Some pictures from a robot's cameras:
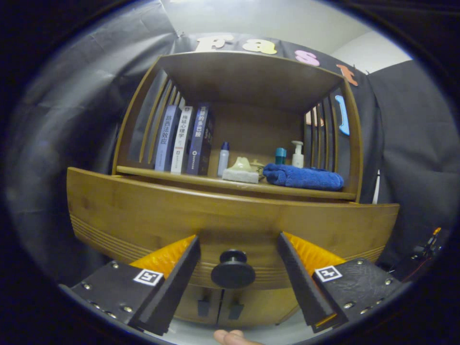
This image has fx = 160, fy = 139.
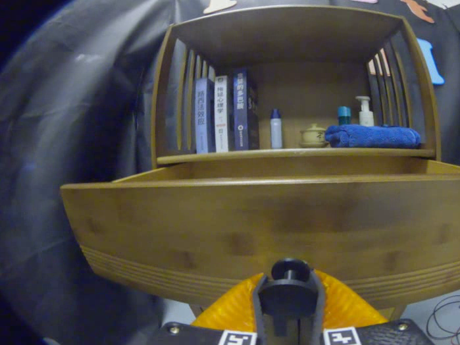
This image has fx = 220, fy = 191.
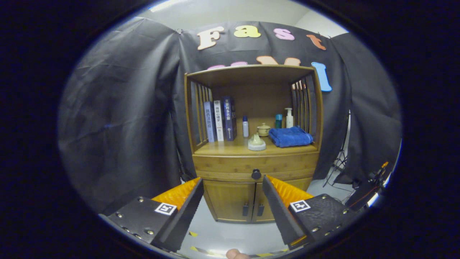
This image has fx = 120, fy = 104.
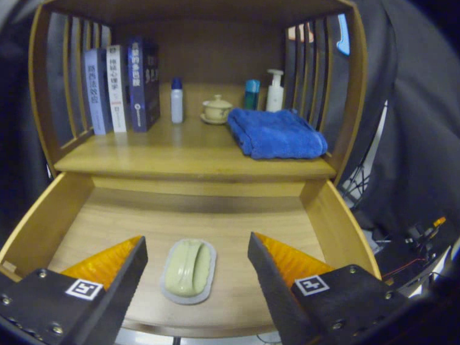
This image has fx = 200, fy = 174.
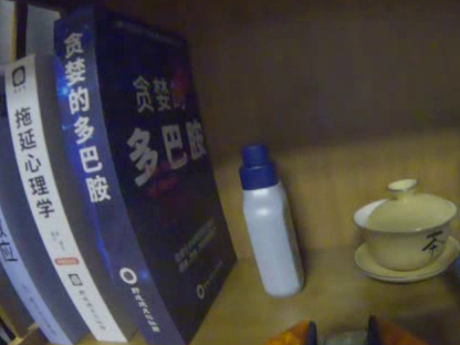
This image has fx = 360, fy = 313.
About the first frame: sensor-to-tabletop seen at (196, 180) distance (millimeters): 268
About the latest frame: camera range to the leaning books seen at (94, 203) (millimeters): 220
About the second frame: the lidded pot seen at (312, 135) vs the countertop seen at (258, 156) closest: countertop
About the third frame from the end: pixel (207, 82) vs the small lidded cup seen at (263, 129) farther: small lidded cup seen at (263, 129)
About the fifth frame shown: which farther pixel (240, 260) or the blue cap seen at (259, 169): pixel (240, 260)
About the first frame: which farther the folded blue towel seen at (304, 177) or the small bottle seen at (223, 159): small bottle
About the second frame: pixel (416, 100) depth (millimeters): 540
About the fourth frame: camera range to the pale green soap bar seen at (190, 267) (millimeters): 240
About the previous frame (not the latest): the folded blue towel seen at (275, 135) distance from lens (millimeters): 350
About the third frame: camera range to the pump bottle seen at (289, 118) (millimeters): 644
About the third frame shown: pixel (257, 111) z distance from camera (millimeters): 743
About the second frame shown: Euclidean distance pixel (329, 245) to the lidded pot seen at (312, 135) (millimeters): 486
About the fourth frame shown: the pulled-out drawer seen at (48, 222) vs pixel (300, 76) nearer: pulled-out drawer seen at (48, 222)
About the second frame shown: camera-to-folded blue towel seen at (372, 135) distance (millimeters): 328
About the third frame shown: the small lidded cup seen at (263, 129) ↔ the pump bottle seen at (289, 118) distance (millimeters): 178
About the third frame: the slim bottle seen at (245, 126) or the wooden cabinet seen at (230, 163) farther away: slim bottle
